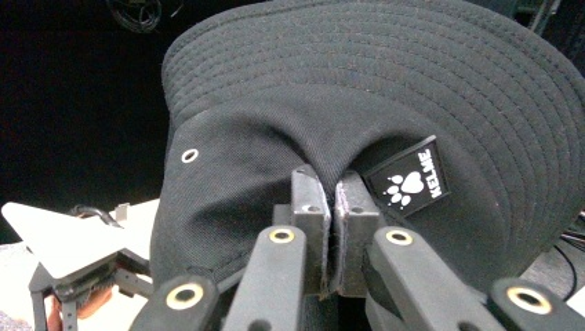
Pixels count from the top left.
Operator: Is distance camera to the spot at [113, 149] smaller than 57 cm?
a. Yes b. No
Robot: b
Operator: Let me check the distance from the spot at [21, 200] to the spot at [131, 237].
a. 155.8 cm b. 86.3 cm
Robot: b
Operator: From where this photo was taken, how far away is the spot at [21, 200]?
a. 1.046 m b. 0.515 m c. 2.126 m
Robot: a
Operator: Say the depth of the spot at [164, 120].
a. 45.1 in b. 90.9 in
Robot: a
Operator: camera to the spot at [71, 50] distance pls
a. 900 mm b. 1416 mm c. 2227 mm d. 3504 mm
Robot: a
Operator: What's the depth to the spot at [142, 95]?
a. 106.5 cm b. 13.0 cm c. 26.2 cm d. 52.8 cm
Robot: a
